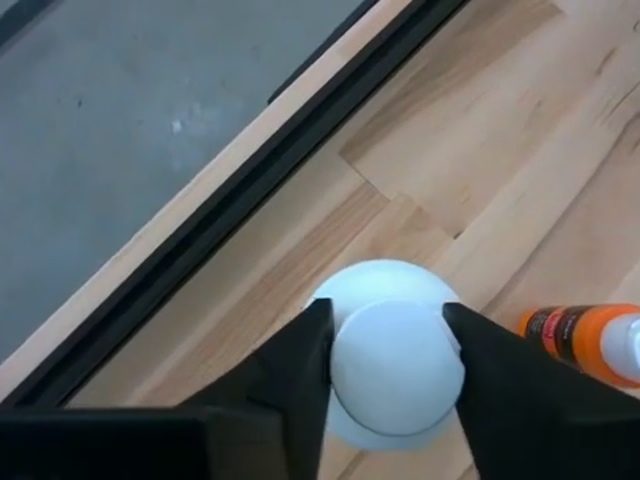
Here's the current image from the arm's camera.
**Question:** Given 200 millimeters, is pixel [468, 183] nearer the camera than that? Answer yes or no.
**Answer:** No.

**Question:** Depth ordering question: pixel [328, 206] in front of pixel [10, 24] relative to the camera? Answer yes or no.
**Answer:** Yes.

**Question:** what's the real distance pixel [618, 434] to pixel [328, 206]
**Answer:** ~221 millimeters.

**Question:** Checking: how far is pixel [167, 259] from my camera right now?
**Answer:** ~244 millimeters.

**Question:** Pixel [618, 434] vs pixel [380, 240]: is the first one farther from the camera? Answer yes or no.
**Answer:** No.

**Question:** Depth reading at pixel [546, 316]?
**Answer:** ~215 millimeters.

**Question:** How distant is pixel [10, 24] from pixel [468, 183]?
**Answer:** ~1518 millimeters.

